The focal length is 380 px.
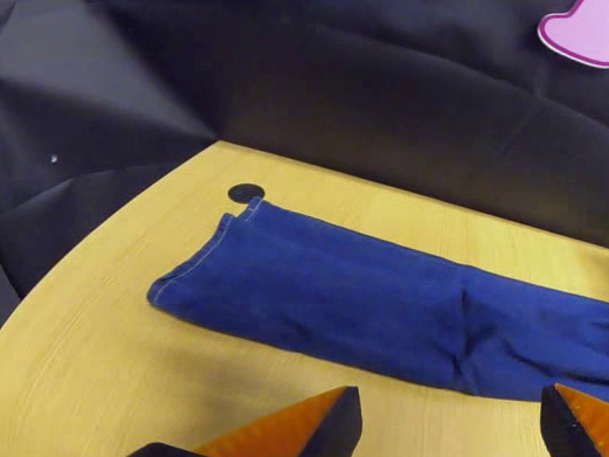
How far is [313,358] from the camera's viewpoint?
0.34 m

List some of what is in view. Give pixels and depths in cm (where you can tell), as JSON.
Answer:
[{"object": "tabletop", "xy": [94, 383]}, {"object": "jeans", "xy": [409, 320], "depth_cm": 38.0}, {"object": "cuffs", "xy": [205, 267], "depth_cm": 42.9}]

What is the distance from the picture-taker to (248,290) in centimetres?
40.3

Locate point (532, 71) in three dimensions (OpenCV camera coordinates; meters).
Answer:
(0.244, -0.212, 0.336)

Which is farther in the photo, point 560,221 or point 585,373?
point 560,221

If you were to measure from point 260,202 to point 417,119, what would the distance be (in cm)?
24.9

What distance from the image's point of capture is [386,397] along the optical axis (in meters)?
0.30

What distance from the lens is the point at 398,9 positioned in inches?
13.73

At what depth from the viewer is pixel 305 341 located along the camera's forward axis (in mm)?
353

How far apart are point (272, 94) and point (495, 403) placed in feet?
1.71

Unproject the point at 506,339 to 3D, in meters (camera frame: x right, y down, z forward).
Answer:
(0.216, 0.146, 0.355)

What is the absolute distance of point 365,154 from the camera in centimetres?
54.4

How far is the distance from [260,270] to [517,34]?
419 millimetres

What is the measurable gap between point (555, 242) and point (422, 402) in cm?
40.3

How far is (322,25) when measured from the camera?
1.312ft

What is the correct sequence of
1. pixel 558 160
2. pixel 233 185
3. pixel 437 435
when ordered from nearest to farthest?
pixel 437 435
pixel 558 160
pixel 233 185

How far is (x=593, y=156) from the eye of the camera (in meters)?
0.38

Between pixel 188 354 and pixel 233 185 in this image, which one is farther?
pixel 233 185
